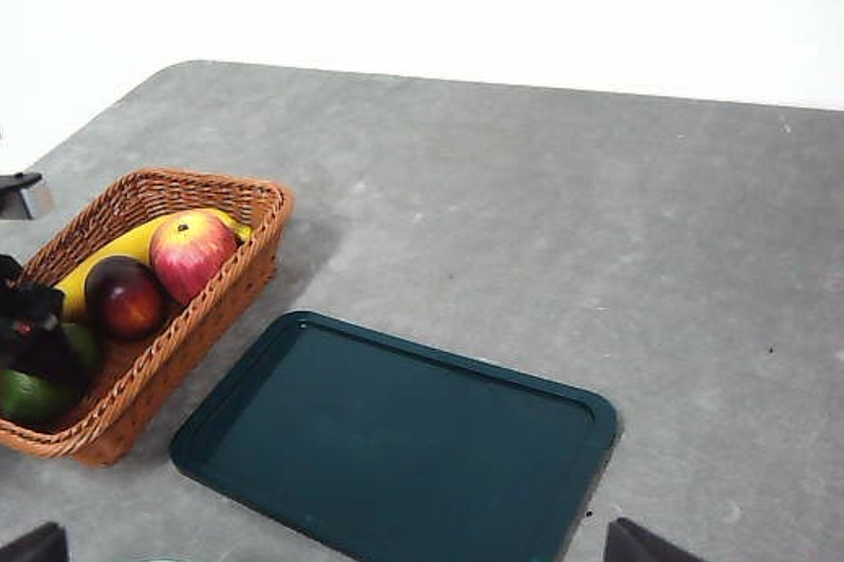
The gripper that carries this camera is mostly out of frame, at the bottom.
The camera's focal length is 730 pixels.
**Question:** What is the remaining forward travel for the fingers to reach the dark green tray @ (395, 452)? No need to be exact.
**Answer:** approx. 0.32m

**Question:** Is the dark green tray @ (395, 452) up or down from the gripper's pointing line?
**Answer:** down

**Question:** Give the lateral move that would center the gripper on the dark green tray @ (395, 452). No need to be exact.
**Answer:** 0.04m to the right

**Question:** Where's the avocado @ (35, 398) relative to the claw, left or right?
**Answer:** left

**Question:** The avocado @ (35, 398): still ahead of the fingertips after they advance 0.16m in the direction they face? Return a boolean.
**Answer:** true

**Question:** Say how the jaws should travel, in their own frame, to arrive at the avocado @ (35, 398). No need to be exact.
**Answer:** 0.21m to the left, 0.14m down, 0.37m forward

